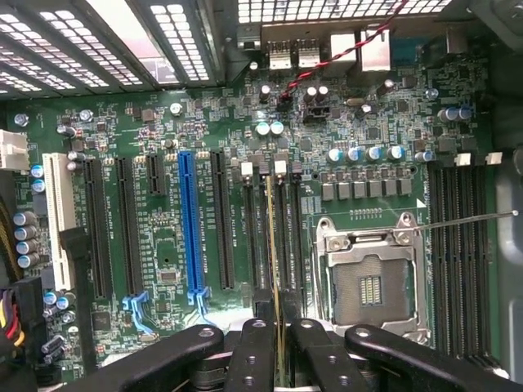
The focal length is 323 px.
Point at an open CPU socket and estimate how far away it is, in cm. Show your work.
Position in the image: (372, 282)
Opposite edges: (312, 281), (425, 277)
Span in the image = sqrt((425 - 312)^2 + (281 - 277)^2) = 113 px
True span: about 7.8 cm
Distance from the camera = focal length * true span / span in the image = 323 * 7.8 / 113 = 22.3 cm
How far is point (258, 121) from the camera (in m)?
0.21
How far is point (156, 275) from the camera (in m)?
0.21
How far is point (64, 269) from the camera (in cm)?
19.8
